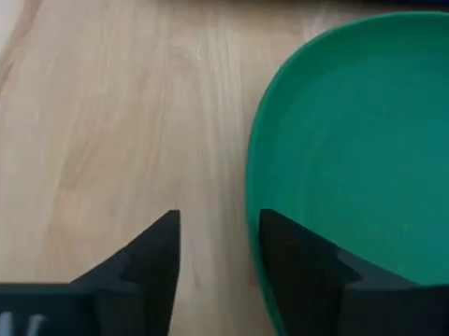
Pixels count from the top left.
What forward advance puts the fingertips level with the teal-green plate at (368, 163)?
4.3 centimetres in the pointing direction.
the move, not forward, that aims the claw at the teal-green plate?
Move 7.7 centimetres to the right and 0.7 centimetres up to align with the teal-green plate.
